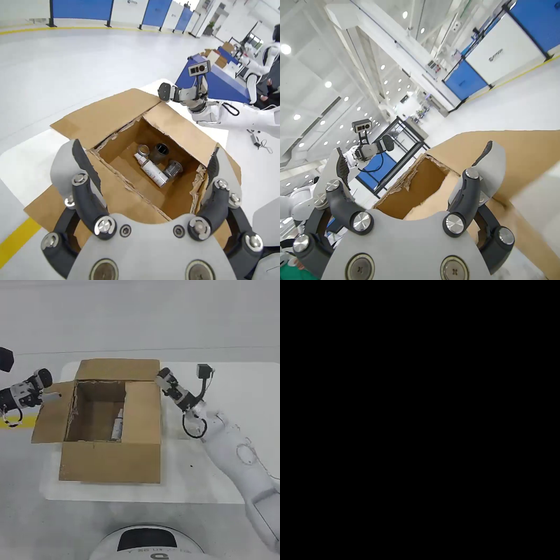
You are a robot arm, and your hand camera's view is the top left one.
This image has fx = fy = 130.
### how far away is the round metal tin at (x=143, y=151) from the camera in this shot
Answer in centimetres.
About 45.4 cm.

### how far away is the white bottle at (x=152, y=171) from the camera in this shot
Answer in centimetres.
About 40.6 cm.

### how far away is the dark cylinder at (x=159, y=153) from the camera in this shot
Answer in centimetres.
About 40.4 cm.

